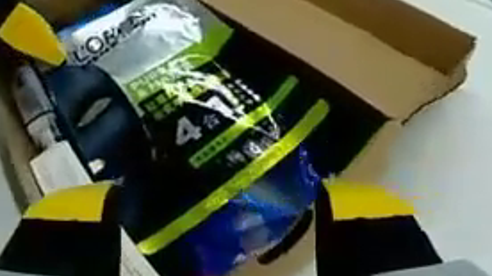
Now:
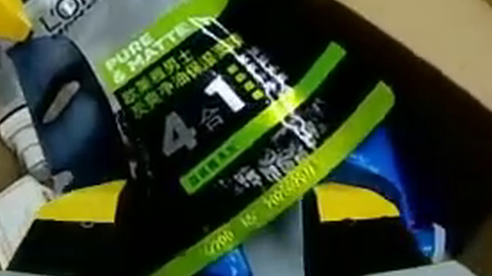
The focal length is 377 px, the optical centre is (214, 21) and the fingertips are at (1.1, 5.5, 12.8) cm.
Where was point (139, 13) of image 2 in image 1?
[155, 52]
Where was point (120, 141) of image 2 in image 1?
[144, 136]
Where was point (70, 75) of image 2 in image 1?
[102, 92]
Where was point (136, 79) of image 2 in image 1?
[155, 95]
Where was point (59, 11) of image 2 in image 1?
[88, 47]
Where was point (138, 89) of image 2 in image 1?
[157, 102]
